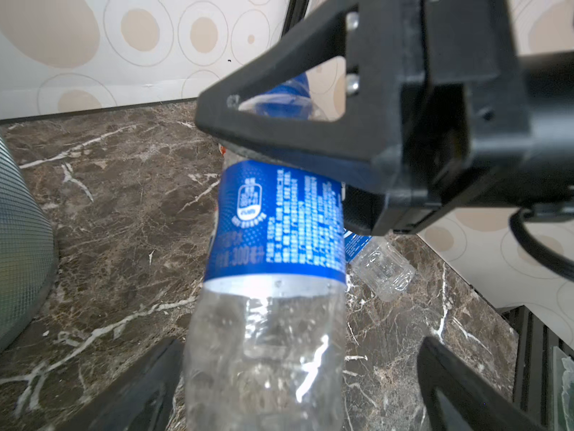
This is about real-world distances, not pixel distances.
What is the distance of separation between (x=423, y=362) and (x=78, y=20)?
0.533m

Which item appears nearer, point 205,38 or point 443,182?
point 443,182

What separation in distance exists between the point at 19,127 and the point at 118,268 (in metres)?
0.252

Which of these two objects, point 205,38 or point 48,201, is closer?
point 48,201

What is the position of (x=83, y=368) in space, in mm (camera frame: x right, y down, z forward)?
(-178, 125, 219)

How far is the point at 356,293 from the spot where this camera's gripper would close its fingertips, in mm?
279

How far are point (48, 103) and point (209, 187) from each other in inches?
10.88

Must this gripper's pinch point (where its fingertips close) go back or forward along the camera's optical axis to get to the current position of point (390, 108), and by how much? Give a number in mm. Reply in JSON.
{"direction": "back", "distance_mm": 31}

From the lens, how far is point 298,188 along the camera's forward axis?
3.42 inches

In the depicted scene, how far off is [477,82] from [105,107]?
21.75 inches

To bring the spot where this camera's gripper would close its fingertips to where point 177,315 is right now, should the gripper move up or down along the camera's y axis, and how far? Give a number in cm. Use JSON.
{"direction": "down", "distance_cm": 5.0}

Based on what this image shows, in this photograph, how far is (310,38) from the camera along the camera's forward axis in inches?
3.33

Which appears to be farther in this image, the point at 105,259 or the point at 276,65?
the point at 105,259

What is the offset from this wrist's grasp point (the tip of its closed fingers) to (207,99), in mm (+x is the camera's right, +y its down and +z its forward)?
(-35, -95, 5)

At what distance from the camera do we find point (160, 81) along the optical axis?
1.564ft

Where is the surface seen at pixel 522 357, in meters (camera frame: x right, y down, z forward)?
(0.380, 0.213, 0.369)

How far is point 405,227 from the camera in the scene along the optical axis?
11.2 centimetres

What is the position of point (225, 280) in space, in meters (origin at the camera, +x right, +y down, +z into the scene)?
(-0.019, 0.019, 0.078)

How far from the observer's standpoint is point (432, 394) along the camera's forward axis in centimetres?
8.2

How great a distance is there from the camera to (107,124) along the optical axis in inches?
15.49

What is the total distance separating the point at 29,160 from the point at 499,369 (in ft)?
2.309

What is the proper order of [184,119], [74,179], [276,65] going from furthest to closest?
[184,119] → [74,179] → [276,65]

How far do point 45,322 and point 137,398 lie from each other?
9.50 inches

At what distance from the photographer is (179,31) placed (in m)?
0.442

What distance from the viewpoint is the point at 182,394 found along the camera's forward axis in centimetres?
22.7

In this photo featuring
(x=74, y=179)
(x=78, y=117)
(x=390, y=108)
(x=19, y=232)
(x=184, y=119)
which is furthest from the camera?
(x=184, y=119)

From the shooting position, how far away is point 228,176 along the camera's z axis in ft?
0.311
